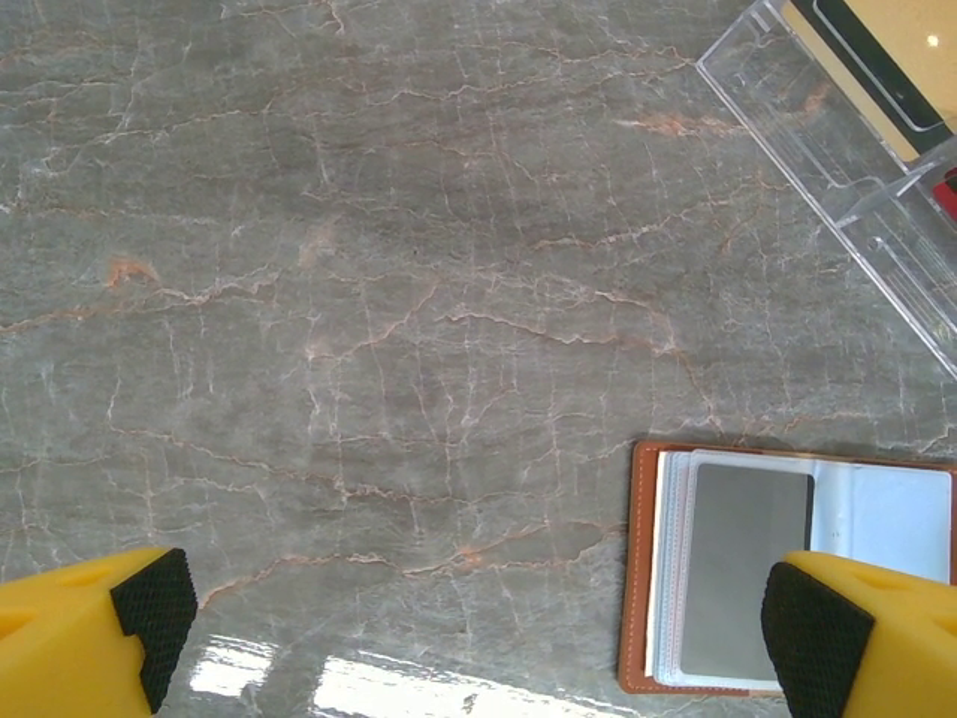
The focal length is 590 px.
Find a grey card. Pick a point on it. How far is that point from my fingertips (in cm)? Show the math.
Where the fingertips would meet: pixel (478, 578), depth ≈ 9.4 cm
Grey card: pixel (752, 512), depth ≈ 24.5 cm
Ahead = object depth - fingertip depth = 24.5 - 9.4 = 15.1 cm
Right of the fingertips ≈ 11.7 cm
Down from the fingertips ≈ 2.9 cm
Total distance = √(ahead² + right² + down²) = √(15.1² + 11.7² + 2.9²) = 19.3 cm
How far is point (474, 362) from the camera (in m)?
0.248
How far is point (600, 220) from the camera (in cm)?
25.9
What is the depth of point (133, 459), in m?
0.230
